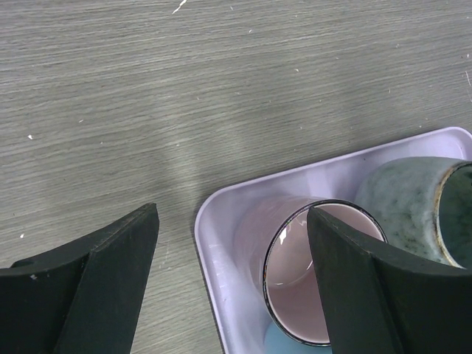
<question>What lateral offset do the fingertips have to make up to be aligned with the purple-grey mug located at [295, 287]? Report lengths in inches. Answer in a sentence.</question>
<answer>The lateral offset of the purple-grey mug located at [295, 287] from the gripper fingertips is 2.1 in right.</answer>
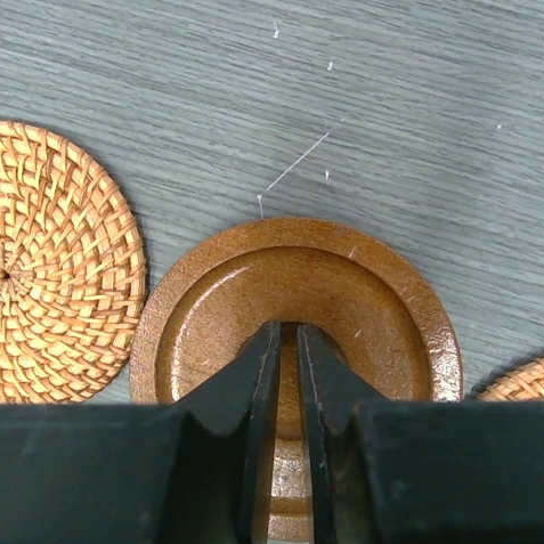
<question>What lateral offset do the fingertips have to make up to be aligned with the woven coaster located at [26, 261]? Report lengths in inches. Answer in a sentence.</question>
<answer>The lateral offset of the woven coaster located at [26, 261] from the gripper fingertips is 3.6 in left.</answer>
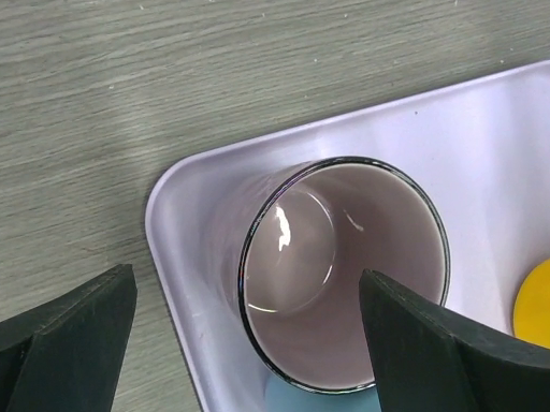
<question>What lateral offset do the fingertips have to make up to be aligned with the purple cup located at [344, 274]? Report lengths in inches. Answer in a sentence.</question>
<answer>The lateral offset of the purple cup located at [344, 274] from the gripper fingertips is 2.0 in right.</answer>
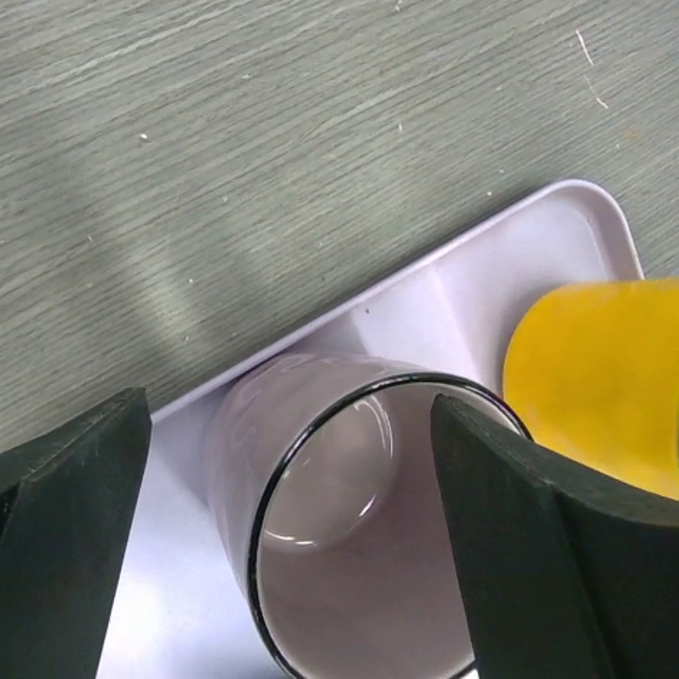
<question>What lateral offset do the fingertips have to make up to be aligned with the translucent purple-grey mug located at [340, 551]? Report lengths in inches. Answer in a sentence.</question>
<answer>The lateral offset of the translucent purple-grey mug located at [340, 551] from the gripper fingertips is 0.7 in right.</answer>
